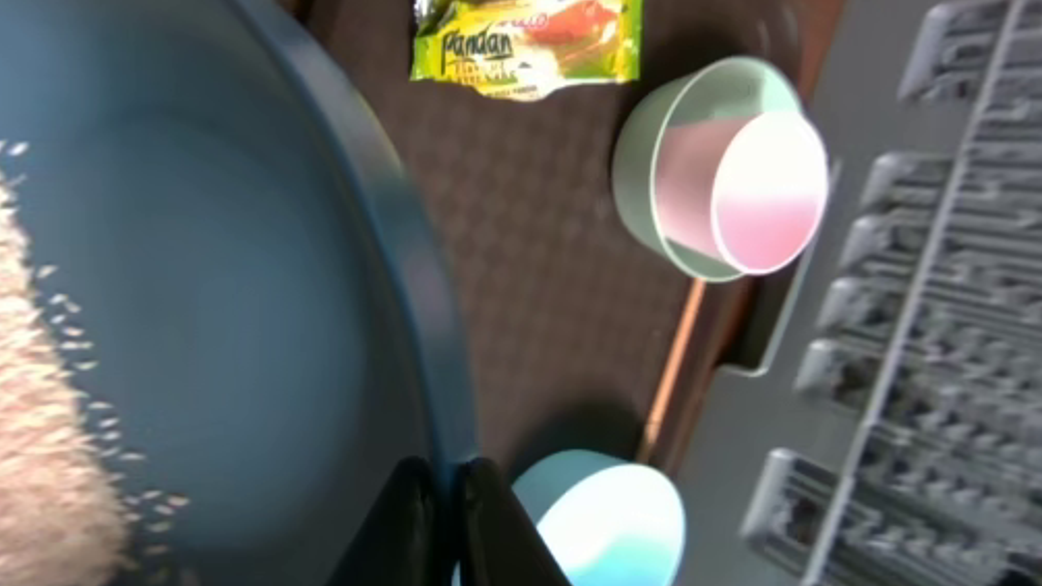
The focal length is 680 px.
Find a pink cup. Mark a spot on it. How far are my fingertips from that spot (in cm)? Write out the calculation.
Where the fingertips would meet: at (432, 492), depth ~ 9.5 cm
Pink cup: at (744, 166), depth ~ 31.4 cm
Forward = object depth - fingertip depth = 31.4 - 9.5 = 21.9 cm
Right of the fingertips ~ 14.4 cm
Down from the fingertips ~ -7.5 cm
Total distance = sqrt(forward**2 + right**2 + down**2) = sqrt(21.9**2 + 14.4**2 + (-7.5)**2) = 27.3 cm
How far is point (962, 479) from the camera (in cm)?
59.6
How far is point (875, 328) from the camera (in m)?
0.38
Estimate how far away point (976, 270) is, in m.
0.54
